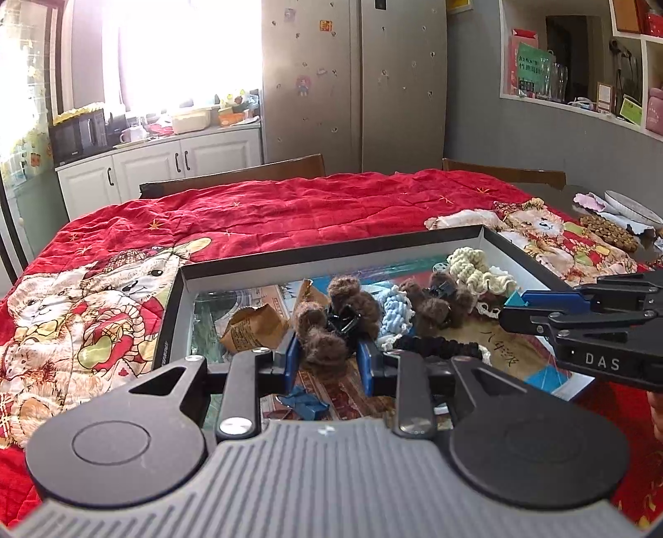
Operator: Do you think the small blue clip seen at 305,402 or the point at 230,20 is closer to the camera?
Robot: small blue clip seen at 305,402
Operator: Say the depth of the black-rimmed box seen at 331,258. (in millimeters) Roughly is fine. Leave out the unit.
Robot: 283
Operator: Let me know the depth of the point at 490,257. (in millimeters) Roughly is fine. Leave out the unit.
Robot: 305
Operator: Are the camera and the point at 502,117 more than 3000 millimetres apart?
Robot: No.
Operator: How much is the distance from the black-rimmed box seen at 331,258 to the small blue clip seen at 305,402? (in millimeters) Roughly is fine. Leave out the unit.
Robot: 145
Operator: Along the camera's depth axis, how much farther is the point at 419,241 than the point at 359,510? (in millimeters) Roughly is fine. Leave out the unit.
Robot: 264
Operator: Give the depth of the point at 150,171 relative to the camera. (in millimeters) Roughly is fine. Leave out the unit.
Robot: 1501
